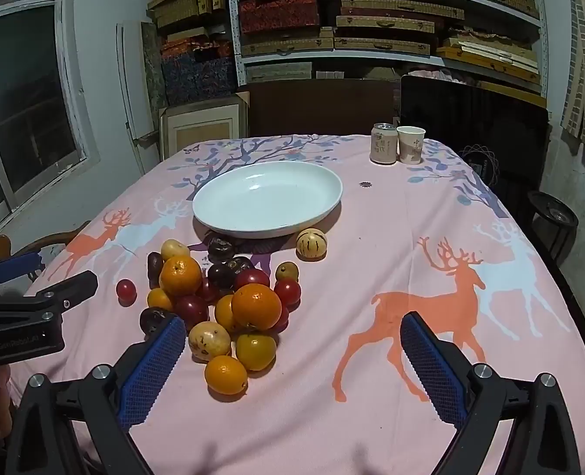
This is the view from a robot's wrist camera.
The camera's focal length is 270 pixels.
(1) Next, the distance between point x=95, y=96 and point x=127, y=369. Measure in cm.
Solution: Straight line: 167.4 cm.
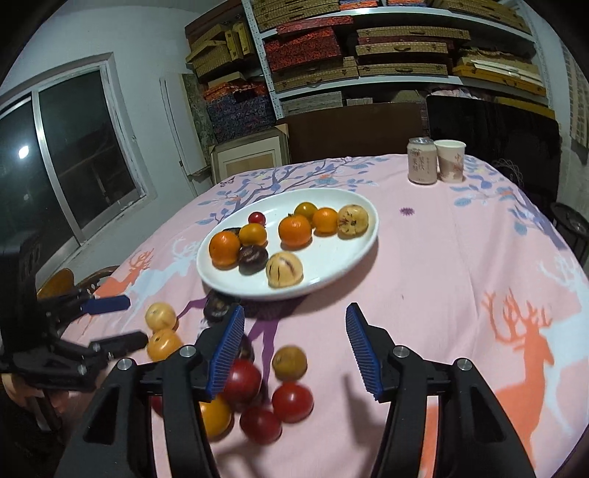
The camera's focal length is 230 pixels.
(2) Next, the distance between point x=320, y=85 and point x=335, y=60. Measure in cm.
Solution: Straight line: 19.7 cm.
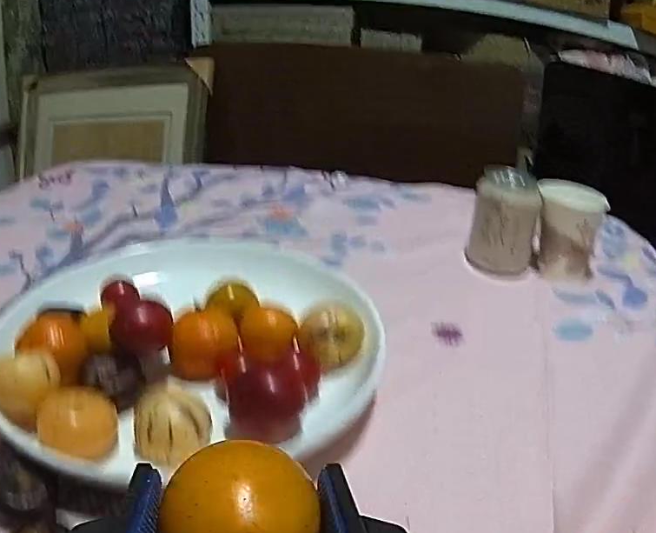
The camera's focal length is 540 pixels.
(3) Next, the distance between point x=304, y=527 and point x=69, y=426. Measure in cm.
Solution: Straight line: 18.4 cm.
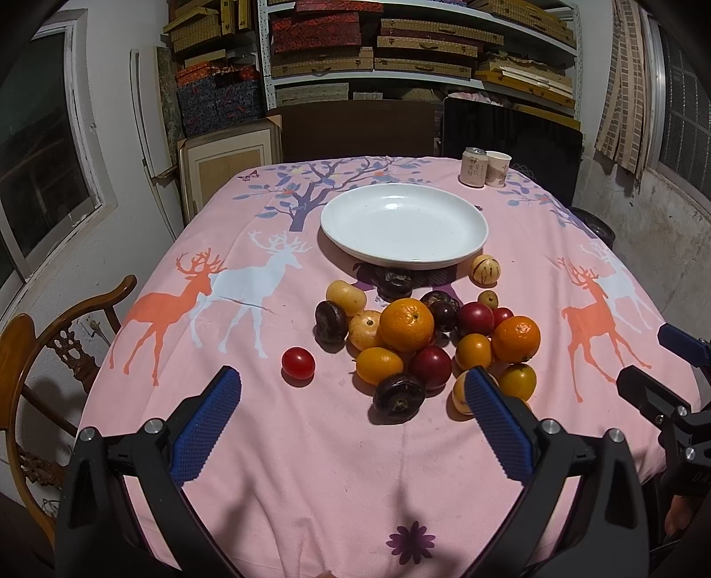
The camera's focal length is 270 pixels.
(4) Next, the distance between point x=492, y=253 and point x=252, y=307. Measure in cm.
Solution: Straight line: 34.9 cm.
